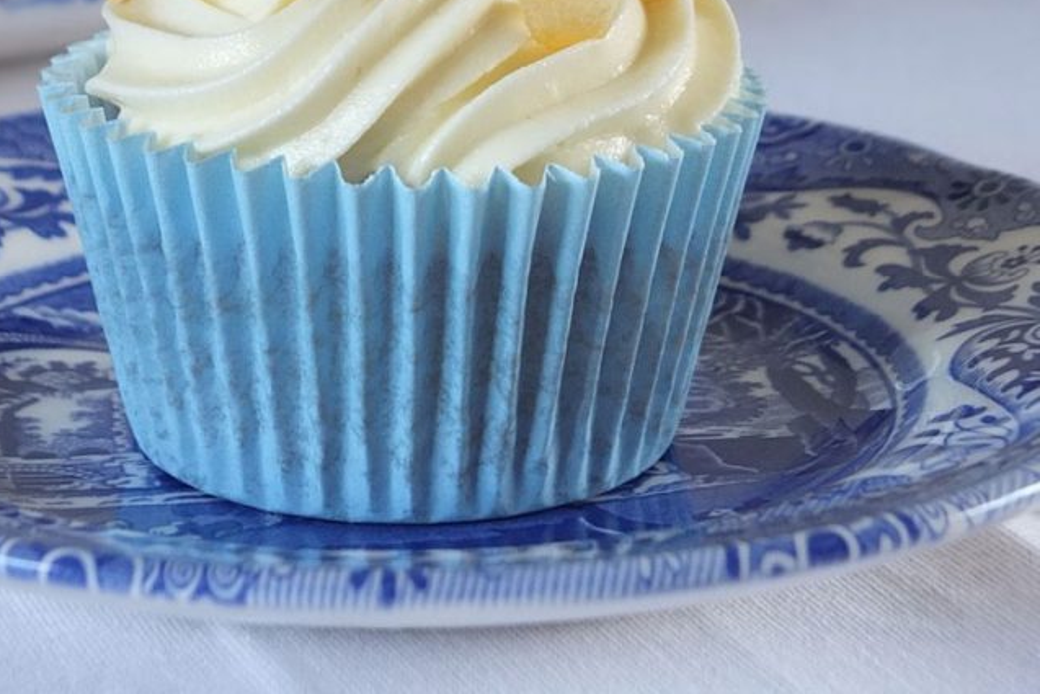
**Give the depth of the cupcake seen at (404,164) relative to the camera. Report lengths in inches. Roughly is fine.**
16 inches.

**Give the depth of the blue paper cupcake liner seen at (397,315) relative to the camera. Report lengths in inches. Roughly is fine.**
16 inches.

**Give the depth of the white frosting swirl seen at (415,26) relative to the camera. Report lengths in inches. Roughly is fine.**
16 inches.

